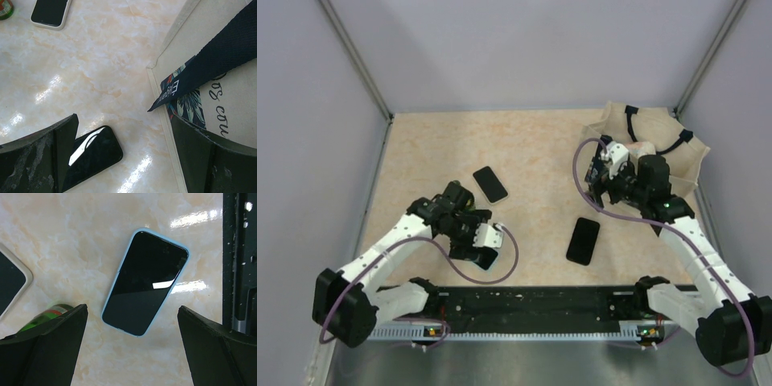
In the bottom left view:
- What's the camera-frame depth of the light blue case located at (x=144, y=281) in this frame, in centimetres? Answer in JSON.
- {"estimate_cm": 20.6}
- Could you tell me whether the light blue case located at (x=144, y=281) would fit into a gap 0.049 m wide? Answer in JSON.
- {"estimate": false}
